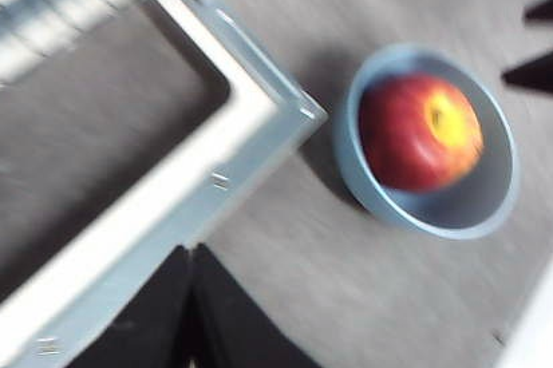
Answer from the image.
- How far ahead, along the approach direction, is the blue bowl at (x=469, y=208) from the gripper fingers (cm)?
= 23.6
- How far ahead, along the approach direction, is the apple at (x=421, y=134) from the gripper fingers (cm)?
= 23.5
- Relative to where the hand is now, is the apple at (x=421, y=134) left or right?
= right
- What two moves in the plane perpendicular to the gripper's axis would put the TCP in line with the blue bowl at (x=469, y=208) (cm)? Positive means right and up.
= 17.4, -11.9
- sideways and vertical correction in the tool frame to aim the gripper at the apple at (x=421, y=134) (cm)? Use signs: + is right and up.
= 13.7, -6.9
